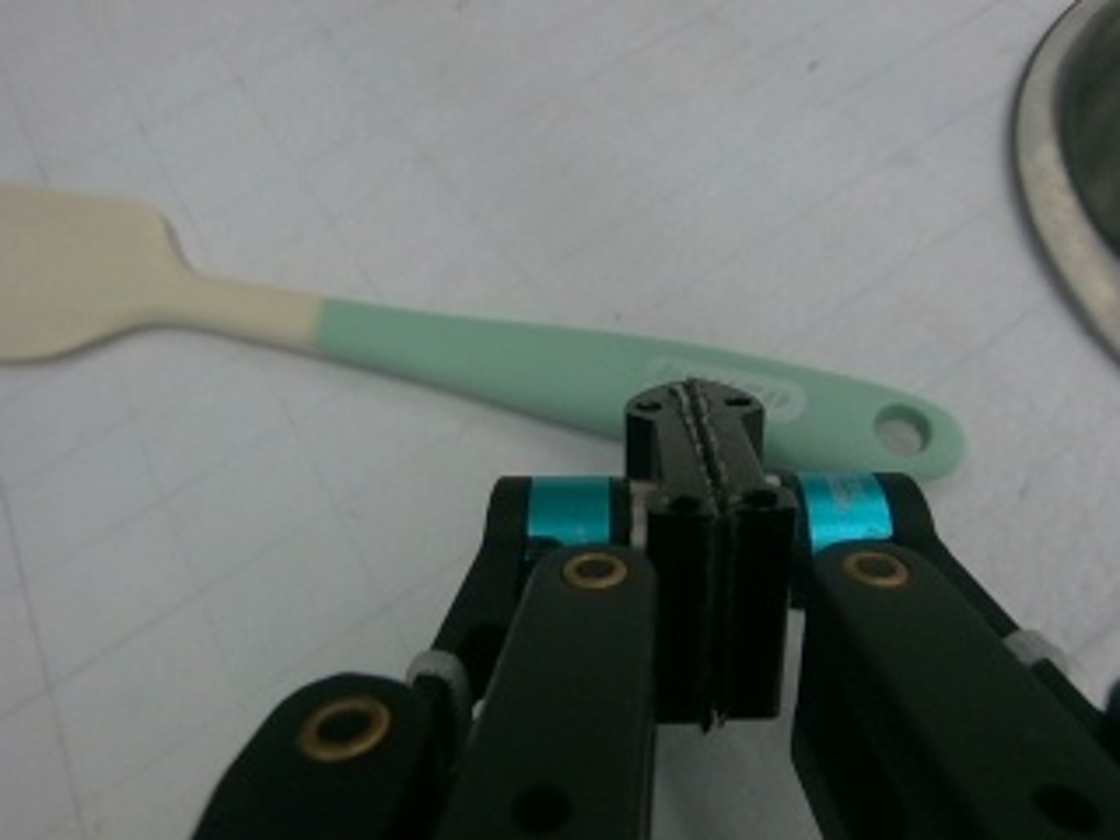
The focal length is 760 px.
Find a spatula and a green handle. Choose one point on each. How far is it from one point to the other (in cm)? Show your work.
Spatula: pixel (40, 271), depth ≈ 15.6 cm
Green handle: pixel (565, 376), depth ≈ 12.3 cm
Offset in the image plane ≈ 11.3 cm
Depth offset = 15.6 - 12.3 = 3.3 cm
Straight-line distance = √(offset in the image plane² + depth offset²) = √(11.3² + 3.3²) = 11.8 cm
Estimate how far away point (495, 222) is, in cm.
14.6
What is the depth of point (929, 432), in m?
0.111
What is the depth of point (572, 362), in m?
0.125
